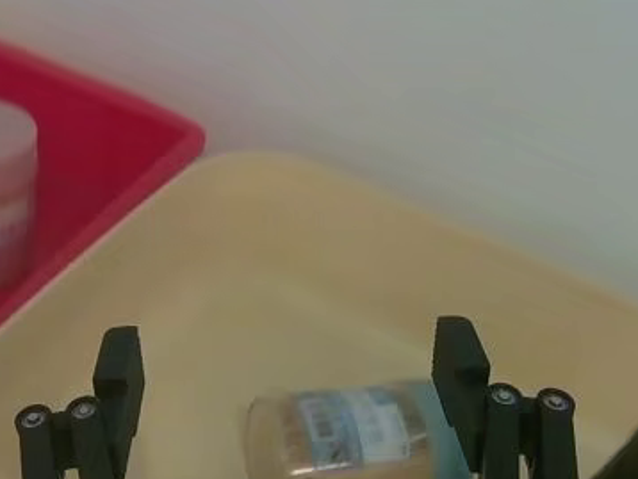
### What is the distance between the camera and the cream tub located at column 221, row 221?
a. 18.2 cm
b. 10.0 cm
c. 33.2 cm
c. 33.2 cm

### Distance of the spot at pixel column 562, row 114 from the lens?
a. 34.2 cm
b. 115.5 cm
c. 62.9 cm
a. 34.2 cm

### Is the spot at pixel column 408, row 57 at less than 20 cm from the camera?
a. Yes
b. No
b. No

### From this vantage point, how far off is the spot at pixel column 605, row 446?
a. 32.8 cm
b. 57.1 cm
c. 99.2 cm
a. 32.8 cm

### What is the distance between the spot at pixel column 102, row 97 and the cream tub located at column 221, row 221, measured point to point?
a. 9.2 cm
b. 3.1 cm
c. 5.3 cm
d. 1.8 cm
a. 9.2 cm

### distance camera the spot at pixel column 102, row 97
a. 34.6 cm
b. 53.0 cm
a. 34.6 cm

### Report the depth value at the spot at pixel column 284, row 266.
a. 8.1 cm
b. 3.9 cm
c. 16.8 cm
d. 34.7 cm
d. 34.7 cm

